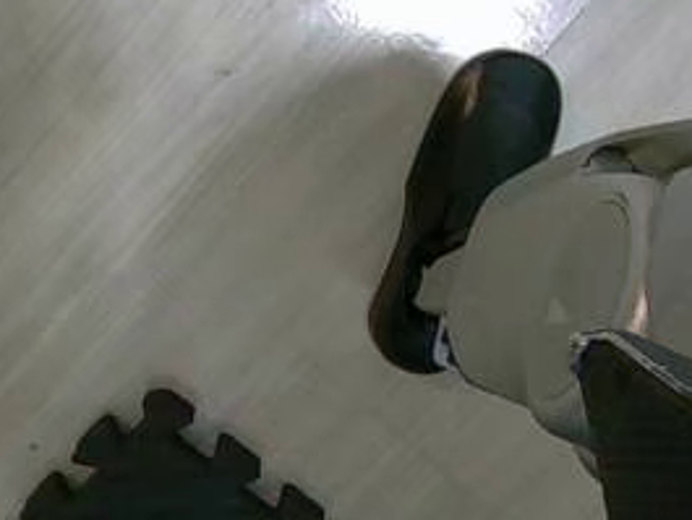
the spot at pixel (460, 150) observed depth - 598 mm.
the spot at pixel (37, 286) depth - 634 mm.
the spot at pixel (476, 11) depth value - 600 mm.
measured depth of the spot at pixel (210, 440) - 668 mm.
